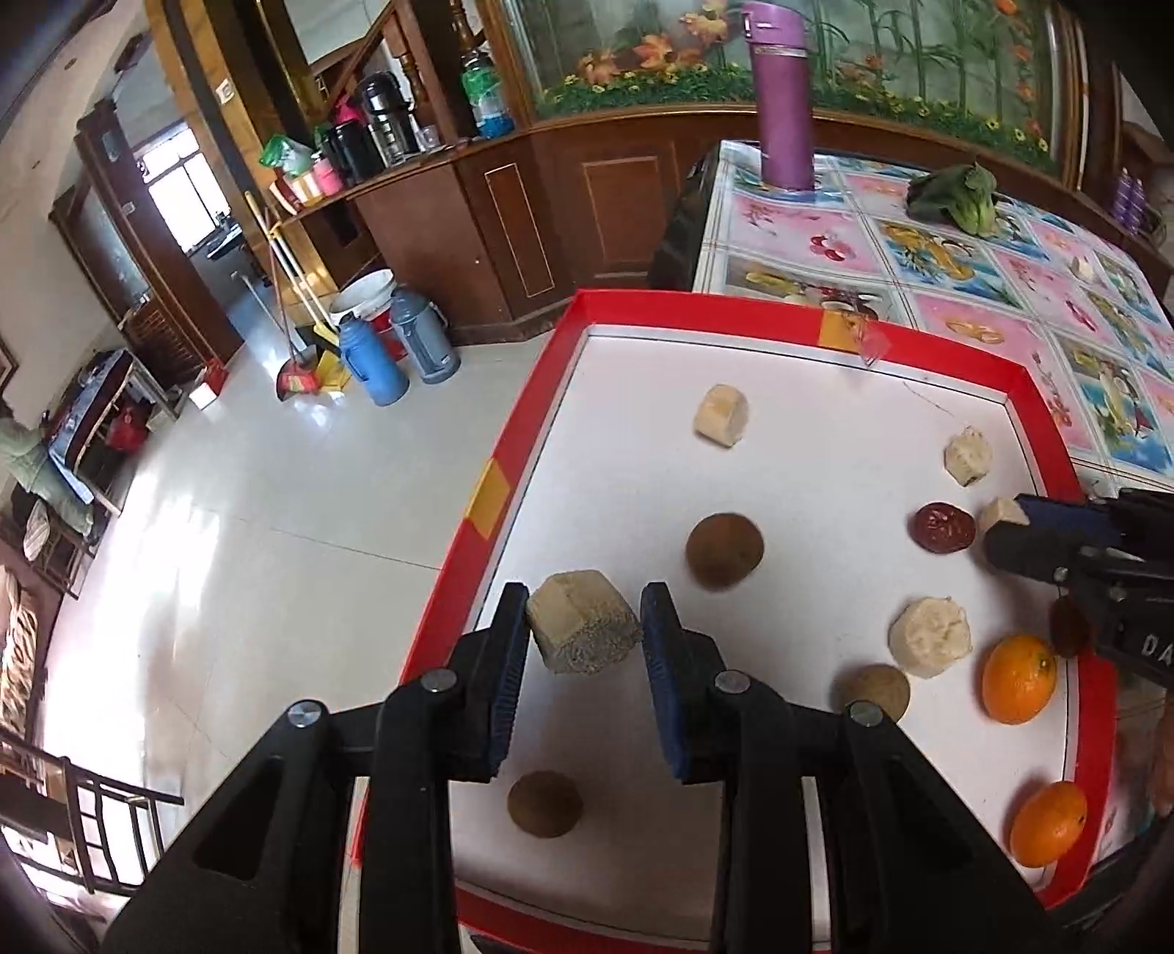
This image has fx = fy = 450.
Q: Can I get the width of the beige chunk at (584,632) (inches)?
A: 1 in
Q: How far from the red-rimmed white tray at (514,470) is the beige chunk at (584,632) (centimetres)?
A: 9 cm
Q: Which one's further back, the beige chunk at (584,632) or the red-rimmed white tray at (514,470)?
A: the red-rimmed white tray
